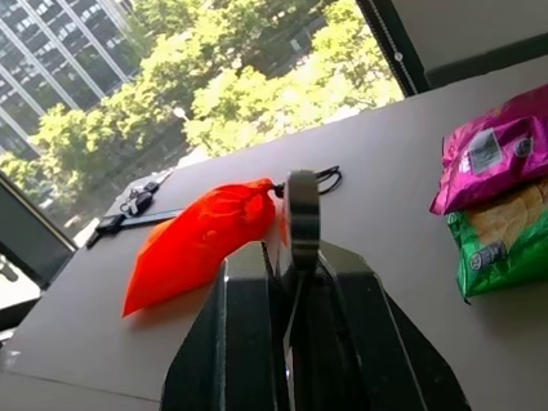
Q1. Is pixel (188,238) nearer to the camera than pixel (225,282), or the other way round? Answer in a sentence.
A1. Pixel (225,282) is closest.

Q2. Quick one: pixel (248,278) or pixel (495,80), which is farther out from the camera? Answer in a sentence.
A2. My answer is pixel (495,80).

Q3. From this vantage point, how far off is pixel (204,316)? No need to be exact. Answer in a sentence.
A3. That's 0.08 metres.

